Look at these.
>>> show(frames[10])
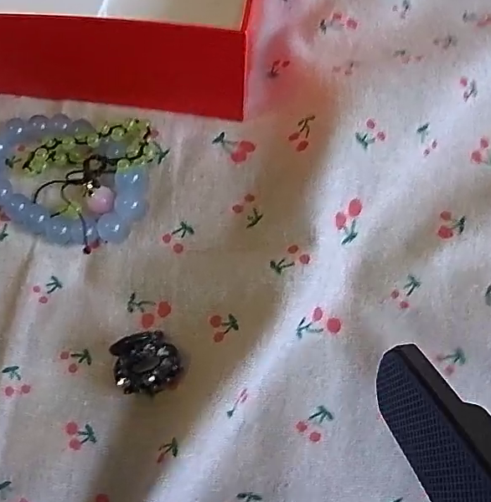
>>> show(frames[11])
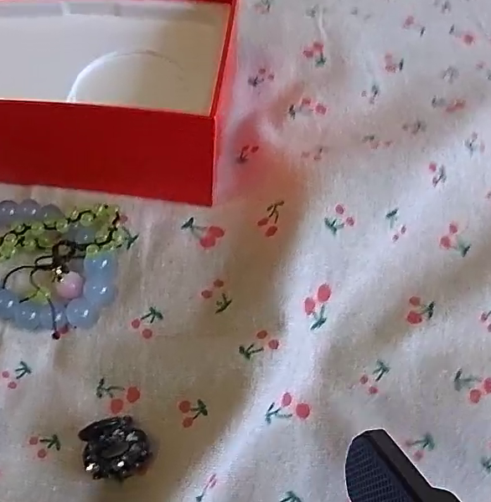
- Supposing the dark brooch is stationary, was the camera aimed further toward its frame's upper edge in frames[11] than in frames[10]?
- Yes
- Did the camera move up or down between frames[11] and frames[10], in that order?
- Down
